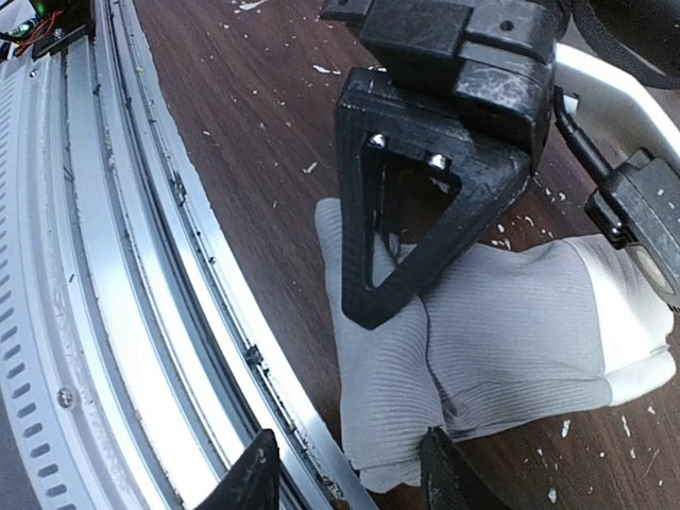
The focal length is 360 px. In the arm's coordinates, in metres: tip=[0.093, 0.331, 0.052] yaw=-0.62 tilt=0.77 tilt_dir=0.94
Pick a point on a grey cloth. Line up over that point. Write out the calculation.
Grey cloth: pixel (496, 351)
Where the gripper would land: (349, 438)
Error right in the picture ≈ 0.055 m
Error up in the picture ≈ 0.027 m
Picture right, in the arm's axes = (cos(yaw), sin(yaw)) = (cos(-0.62), sin(-0.62)) = (0.814, -0.581)
Picture up, in the arm's axes = (-sin(yaw), cos(yaw)) = (0.581, 0.814)
Move = error right × picture right + error up × picture up = 0.055 × (0.814, -0.581) + 0.027 × (0.581, 0.814) = (0.060, -0.010) m
New position = tip + move = (0.093, 0.331) + (0.060, -0.010) = (0.153, 0.321) m
Distance to move = √(0.060² + (-0.010)²) = 0.061 m
Already lined up (within 0.02 m)? 0.061 ≥ 0.02, so no
